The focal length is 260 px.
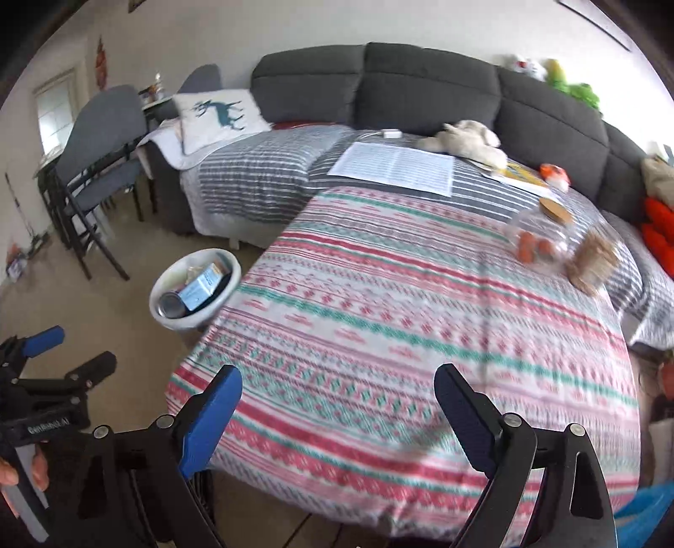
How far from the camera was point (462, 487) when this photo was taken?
184 millimetres

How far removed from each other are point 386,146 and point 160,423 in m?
0.766

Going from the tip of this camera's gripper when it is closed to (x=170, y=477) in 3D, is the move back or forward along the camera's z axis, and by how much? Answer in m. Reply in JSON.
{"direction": "back", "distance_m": 0.085}

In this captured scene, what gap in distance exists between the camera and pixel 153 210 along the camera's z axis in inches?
48.78

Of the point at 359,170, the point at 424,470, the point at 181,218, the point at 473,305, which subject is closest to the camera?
the point at 424,470

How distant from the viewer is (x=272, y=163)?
646 millimetres

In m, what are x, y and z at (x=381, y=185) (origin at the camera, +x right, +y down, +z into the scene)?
(0.096, -0.254, 0.553)

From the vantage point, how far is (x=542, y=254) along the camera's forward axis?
38.2 cm

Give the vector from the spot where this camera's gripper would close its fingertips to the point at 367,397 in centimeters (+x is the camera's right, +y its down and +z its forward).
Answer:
(3.0, 7.2, 13.7)

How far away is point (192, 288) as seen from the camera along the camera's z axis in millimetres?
347

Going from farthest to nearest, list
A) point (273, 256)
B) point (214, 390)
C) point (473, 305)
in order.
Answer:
point (273, 256)
point (473, 305)
point (214, 390)

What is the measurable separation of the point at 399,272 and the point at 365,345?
145mm

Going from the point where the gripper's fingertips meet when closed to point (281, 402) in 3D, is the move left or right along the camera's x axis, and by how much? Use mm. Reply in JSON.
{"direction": "left", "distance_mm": 64}

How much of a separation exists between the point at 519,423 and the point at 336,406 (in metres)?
0.219

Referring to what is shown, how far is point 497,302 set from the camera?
1.152ft

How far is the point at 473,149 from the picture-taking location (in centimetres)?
59.9

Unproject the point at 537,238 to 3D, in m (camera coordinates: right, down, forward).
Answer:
(0.374, -0.110, 0.375)

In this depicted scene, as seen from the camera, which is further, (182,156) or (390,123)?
(390,123)

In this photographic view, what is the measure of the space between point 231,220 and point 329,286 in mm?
622

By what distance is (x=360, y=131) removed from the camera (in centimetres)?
89.1

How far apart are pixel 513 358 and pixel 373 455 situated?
0.221 meters

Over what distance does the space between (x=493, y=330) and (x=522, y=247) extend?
22.4cm

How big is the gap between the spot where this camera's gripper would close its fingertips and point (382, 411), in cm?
15.8

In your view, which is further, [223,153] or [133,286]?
[133,286]

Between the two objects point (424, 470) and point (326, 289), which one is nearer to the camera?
point (424, 470)

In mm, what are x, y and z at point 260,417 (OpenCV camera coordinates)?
(-84, 129, 247)

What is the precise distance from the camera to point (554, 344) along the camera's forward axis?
0.292 meters
